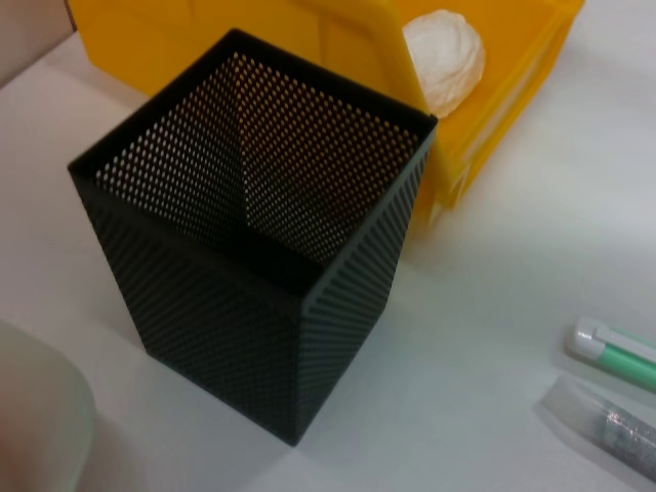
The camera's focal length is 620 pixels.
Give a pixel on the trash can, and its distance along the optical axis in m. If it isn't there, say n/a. 185,42, 0.266 m
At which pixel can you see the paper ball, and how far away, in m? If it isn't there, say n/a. 445,56, 0.292 m
